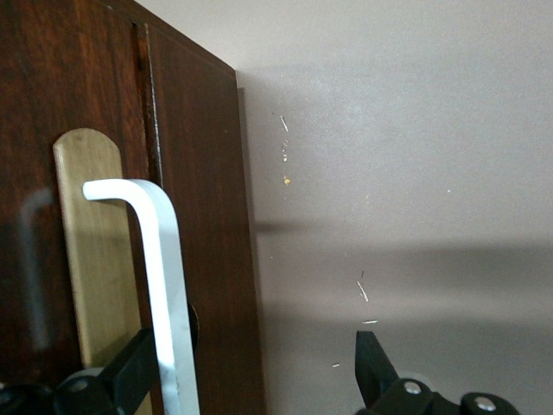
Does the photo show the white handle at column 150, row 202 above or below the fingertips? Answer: above
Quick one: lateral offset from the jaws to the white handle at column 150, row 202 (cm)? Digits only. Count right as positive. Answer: -3.5
